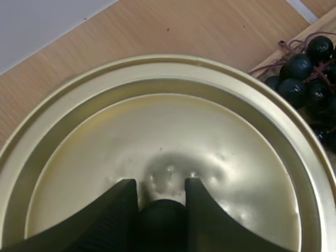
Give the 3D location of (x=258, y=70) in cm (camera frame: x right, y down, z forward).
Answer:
(8.0, -4.9, 23.9)

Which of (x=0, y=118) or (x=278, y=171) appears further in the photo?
(x=0, y=118)

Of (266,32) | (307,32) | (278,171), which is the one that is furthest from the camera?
(266,32)

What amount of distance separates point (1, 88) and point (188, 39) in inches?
7.23

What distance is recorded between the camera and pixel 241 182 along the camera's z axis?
5.58 inches

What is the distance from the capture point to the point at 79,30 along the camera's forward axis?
0.28 meters

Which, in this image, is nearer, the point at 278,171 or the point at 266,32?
the point at 278,171

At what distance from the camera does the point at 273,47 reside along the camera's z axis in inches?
10.76

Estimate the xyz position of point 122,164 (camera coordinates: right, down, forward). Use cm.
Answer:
(-2.4, 2.0, 14.7)

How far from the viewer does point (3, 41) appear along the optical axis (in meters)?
0.28

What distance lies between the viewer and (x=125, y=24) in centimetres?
28.5

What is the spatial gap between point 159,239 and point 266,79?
0.18 metres

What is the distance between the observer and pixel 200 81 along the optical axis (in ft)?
0.47

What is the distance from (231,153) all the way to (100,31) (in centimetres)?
20.4

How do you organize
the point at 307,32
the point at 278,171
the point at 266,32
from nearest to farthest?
the point at 278,171 < the point at 307,32 < the point at 266,32

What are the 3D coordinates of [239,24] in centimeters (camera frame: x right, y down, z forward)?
(7.5, -10.5, 28.1)

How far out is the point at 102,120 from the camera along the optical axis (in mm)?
151

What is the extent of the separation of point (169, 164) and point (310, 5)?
25.6 cm

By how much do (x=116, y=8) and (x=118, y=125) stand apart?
0.610 ft

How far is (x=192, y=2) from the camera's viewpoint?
289 mm

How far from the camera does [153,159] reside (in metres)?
0.15

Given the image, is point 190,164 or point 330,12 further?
point 330,12

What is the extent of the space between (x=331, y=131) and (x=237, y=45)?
123 mm
